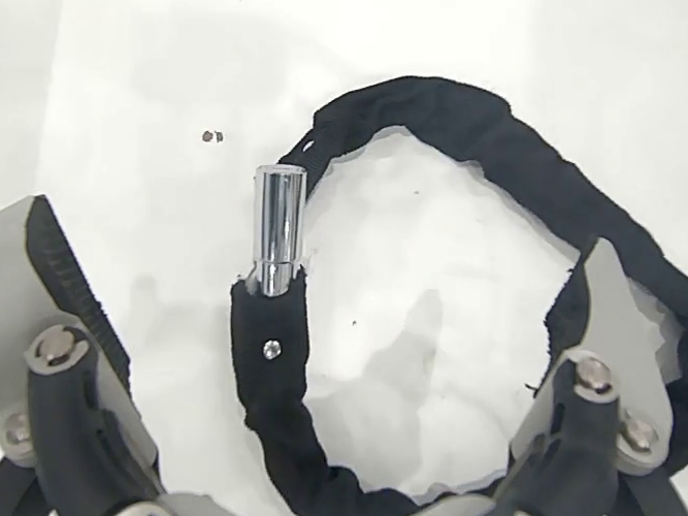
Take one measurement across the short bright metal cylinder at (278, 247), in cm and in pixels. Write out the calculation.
True size ≈ 4.9 cm
Endpoints: (277, 295), (281, 163)
Apparent size = √((281 − 277)² + (295 − 163)²) = 132 px
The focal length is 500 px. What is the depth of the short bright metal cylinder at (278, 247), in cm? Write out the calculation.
Depth = focal length × true size ÷ apparent size = 500 × 4.9 ÷ 132 = 18.6 cm
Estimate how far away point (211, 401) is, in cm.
19.5
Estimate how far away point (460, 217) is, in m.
0.225
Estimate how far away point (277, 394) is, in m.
0.179
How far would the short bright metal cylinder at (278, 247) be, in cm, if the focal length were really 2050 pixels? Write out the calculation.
Depth = focal length × true size ÷ apparent size = 2050 × 4.9 ÷ 132 = 76.1 cm
